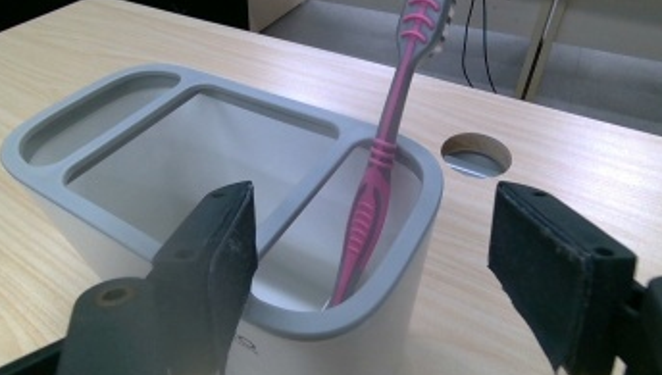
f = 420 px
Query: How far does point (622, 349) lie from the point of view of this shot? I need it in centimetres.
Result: 6.7 centimetres.
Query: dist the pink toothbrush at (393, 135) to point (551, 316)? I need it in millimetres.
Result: 75 millimetres.
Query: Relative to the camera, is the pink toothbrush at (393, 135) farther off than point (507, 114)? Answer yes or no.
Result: No.
